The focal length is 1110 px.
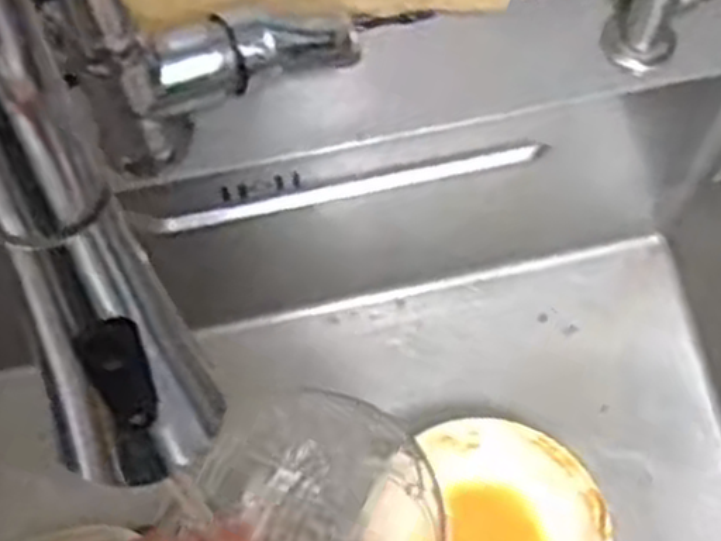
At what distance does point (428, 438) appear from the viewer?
2.304 feet

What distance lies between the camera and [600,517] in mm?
681

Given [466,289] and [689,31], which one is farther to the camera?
[466,289]

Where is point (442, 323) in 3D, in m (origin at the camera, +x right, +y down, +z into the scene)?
(0.061, 0.039, 0.815)

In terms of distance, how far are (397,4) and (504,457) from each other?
28.9 cm

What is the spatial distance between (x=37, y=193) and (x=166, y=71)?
12.31 inches

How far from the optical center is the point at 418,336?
0.81 metres

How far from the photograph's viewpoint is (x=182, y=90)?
0.57 meters

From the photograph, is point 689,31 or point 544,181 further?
point 544,181

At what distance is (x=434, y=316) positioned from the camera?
81.6 cm

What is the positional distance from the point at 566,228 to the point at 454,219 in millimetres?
86

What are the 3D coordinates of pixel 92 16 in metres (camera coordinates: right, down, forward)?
(-0.120, -0.114, 0.504)

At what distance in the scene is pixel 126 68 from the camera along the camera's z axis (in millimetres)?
537

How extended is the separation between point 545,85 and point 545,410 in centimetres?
25.7

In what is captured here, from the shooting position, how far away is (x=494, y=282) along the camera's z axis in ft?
2.70

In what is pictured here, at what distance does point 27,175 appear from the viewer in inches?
10.05

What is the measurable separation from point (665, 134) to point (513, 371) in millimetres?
198

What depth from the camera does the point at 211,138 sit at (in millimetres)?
639

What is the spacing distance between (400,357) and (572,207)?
168 millimetres

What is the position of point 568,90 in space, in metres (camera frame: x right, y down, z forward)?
(0.122, -0.105, 0.649)

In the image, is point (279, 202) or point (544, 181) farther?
point (544, 181)
